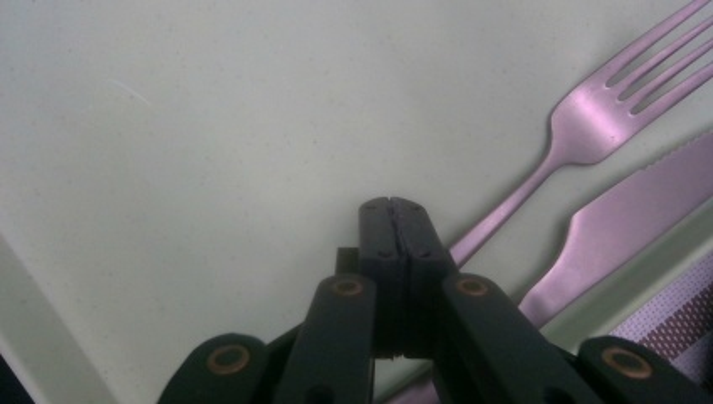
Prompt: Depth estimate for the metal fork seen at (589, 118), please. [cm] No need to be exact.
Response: 12 centimetres, roughly.

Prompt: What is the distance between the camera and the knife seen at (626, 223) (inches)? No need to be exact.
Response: It's 4 inches away.

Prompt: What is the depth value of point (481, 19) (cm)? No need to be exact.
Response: The camera is 12 centimetres from point (481, 19).

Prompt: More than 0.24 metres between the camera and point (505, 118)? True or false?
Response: false

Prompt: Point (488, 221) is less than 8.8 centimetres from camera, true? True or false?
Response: false

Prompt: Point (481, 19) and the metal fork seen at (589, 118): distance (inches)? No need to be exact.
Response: About 2 inches.

